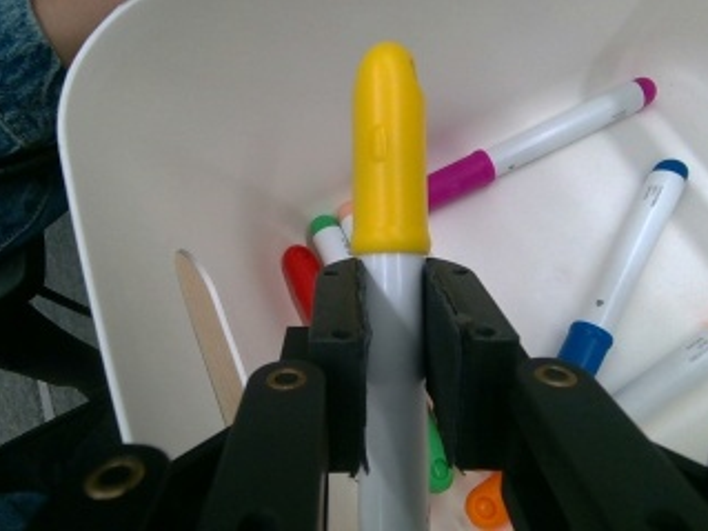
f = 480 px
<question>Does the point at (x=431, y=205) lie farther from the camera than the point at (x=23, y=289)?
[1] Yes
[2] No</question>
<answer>2</answer>
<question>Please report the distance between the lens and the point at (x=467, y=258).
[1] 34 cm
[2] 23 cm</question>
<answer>2</answer>
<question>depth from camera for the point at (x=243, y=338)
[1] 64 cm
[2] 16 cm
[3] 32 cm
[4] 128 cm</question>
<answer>2</answer>
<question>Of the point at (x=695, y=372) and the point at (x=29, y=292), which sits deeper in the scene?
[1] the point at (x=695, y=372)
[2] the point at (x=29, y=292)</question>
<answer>2</answer>
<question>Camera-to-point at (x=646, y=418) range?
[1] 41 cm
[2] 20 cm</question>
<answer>2</answer>
